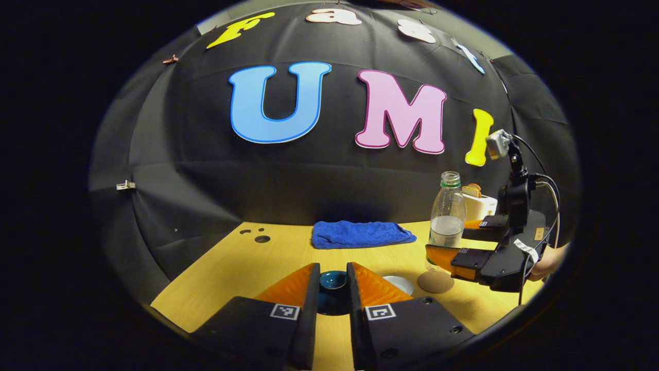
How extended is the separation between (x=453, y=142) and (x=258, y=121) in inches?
26.52

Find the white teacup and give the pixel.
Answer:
(399, 283)

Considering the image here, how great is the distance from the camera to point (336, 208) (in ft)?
1.846

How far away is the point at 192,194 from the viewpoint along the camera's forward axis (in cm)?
43.2

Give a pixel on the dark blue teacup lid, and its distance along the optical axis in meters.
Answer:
(333,280), 0.114 meters

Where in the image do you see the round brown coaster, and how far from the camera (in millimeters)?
(435,281), 252 millimeters

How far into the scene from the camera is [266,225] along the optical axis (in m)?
0.571

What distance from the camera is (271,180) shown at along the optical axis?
48.9cm

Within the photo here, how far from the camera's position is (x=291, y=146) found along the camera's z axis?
0.450 meters

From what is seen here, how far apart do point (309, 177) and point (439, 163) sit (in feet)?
1.557

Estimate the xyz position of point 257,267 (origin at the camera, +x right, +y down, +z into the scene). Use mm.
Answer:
(-174, 218, 321)

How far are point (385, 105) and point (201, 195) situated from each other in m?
0.705

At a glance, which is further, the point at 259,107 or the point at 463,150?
the point at 463,150

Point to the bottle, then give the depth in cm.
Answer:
(447, 216), 19.4 cm

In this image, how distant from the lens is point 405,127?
0.455m

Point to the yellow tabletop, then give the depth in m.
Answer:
(247, 268), 0.309 m

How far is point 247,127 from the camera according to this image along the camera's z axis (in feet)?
1.302

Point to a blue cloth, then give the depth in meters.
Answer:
(361, 234), 0.513 meters

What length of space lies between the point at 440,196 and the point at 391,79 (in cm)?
45.4

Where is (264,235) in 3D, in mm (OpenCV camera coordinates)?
(-220, 183, 498)

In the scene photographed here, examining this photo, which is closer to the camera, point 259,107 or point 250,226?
point 259,107

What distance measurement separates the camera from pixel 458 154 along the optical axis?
1.573 ft

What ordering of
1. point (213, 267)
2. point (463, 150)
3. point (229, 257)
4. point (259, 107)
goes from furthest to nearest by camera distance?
point (463, 150) → point (259, 107) → point (229, 257) → point (213, 267)
